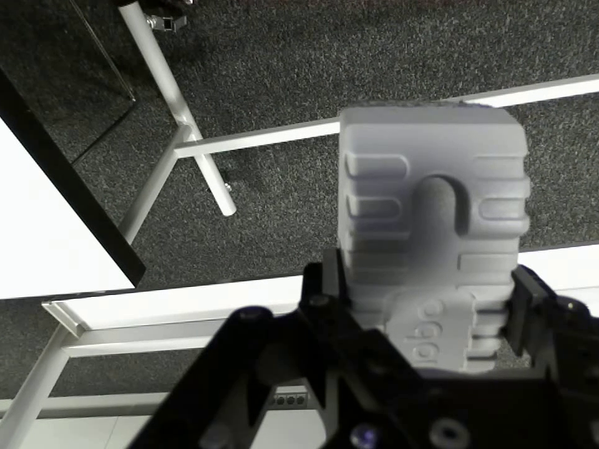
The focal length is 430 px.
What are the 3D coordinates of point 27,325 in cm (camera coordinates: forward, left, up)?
(209.8, 126.3, -47.0)

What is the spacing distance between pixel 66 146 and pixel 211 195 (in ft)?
1.388

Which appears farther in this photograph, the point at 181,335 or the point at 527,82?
the point at 527,82

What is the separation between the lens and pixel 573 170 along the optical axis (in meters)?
1.127

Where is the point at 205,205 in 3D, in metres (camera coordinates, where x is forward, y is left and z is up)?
(1.371, 0.292, 0.060)

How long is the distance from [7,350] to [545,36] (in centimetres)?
265.8

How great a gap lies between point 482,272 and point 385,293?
3.3 centimetres

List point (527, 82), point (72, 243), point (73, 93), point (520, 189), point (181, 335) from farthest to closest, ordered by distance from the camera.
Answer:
1. point (73, 93)
2. point (527, 82)
3. point (181, 335)
4. point (72, 243)
5. point (520, 189)

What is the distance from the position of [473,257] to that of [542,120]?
3.611 feet

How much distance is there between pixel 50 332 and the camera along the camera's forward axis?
6.925ft

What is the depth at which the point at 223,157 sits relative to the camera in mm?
1238

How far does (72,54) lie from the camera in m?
1.087

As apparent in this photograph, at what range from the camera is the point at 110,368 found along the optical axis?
2191 mm

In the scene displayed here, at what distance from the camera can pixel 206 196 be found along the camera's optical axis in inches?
52.86

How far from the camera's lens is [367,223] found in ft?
0.440

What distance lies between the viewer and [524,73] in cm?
96.3

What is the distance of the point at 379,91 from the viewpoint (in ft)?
3.403

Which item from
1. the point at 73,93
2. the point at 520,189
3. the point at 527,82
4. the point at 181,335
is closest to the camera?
the point at 520,189

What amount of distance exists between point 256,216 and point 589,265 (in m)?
1.042

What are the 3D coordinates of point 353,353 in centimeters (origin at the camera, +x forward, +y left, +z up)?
(9.5, -1.2, -2.9)

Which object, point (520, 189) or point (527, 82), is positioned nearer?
point (520, 189)

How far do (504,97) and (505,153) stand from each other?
78.7 centimetres

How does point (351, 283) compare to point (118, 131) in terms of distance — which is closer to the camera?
point (351, 283)
